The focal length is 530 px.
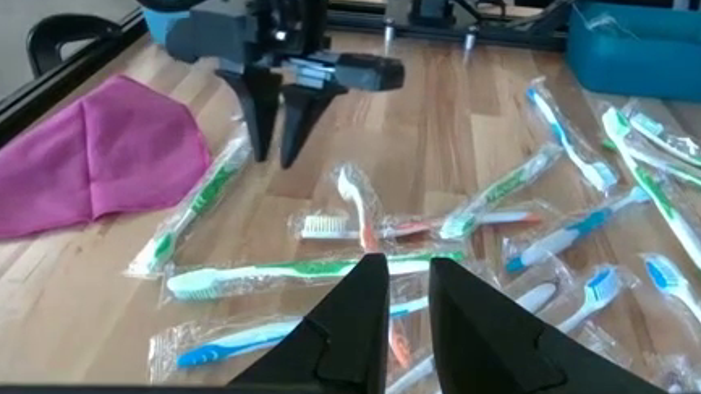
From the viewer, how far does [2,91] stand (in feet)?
8.121

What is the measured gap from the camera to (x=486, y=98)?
1.873ft

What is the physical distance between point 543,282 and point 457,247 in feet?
0.202

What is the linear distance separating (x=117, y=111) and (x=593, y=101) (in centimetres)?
49.1

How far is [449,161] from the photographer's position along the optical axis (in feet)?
1.535

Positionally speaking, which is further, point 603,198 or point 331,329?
point 603,198

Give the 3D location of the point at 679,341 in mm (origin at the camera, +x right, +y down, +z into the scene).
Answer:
(201, 88, 313)

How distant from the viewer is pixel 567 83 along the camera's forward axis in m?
0.612

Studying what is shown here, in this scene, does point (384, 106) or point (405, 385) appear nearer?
point (405, 385)

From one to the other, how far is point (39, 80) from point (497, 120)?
46.1 cm

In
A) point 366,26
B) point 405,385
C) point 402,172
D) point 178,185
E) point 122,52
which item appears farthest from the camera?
point 366,26

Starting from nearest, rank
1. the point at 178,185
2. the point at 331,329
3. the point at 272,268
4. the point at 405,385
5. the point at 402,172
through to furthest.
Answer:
the point at 331,329
the point at 405,385
the point at 272,268
the point at 178,185
the point at 402,172

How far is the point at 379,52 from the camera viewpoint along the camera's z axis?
0.660 metres

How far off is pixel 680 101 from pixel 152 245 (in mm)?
579

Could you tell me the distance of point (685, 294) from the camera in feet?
1.100

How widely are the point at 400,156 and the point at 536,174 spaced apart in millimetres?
119

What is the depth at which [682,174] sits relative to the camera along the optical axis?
0.454 meters

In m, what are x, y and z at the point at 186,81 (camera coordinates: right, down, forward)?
(-0.177, -0.125, 0.572)

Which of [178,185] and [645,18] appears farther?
[645,18]

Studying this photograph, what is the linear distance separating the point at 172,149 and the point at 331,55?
16.7 centimetres

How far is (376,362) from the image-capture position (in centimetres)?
7.4

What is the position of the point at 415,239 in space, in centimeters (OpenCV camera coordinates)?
(4.7, 3.0, 37.9)

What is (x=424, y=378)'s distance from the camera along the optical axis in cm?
28.6
